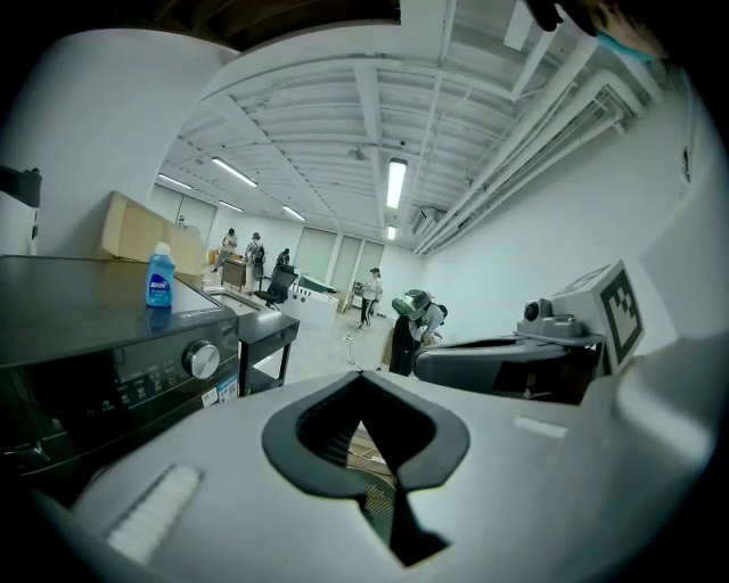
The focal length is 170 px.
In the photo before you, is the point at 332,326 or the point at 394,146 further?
the point at 332,326

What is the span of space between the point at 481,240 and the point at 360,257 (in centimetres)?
286.2

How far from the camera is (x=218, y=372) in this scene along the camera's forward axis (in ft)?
0.855

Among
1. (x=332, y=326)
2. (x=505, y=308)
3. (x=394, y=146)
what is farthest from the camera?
(x=332, y=326)

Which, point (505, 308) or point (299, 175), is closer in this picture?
point (505, 308)

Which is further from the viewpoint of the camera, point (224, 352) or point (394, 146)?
point (394, 146)

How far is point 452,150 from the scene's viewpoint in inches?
56.53

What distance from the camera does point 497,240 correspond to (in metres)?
1.667

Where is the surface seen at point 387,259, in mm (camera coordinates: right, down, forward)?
(745, -773, 4389)

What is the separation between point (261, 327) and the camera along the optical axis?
0.885 metres

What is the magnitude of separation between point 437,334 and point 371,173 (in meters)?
2.721

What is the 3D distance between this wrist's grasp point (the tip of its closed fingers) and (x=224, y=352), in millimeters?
330

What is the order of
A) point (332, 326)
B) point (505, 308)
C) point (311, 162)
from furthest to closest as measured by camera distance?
point (332, 326) → point (311, 162) → point (505, 308)

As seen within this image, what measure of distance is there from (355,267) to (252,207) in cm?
330.4

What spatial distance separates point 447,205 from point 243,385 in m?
3.457

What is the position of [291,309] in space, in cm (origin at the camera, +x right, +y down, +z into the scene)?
(-137.2, 41.3, 332.7)

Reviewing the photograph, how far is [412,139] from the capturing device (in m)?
1.469

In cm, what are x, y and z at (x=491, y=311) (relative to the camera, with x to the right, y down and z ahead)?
(135.3, 23.3, 150.0)

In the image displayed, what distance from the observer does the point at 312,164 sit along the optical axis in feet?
7.962

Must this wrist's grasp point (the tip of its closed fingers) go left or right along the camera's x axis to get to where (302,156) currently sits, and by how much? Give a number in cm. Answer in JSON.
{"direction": "left", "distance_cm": 89.2}

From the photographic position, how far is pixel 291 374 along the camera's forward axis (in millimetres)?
1757

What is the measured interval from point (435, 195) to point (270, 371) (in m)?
3.374

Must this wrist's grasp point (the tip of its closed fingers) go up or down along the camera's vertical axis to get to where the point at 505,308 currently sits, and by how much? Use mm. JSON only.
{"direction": "down", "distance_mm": 124}

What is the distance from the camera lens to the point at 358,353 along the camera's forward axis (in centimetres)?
275.6

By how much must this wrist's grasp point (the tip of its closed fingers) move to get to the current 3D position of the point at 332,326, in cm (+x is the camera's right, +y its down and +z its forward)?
(-59.8, 76.5, 356.0)

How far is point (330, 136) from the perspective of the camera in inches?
66.43

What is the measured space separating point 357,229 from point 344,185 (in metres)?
1.479
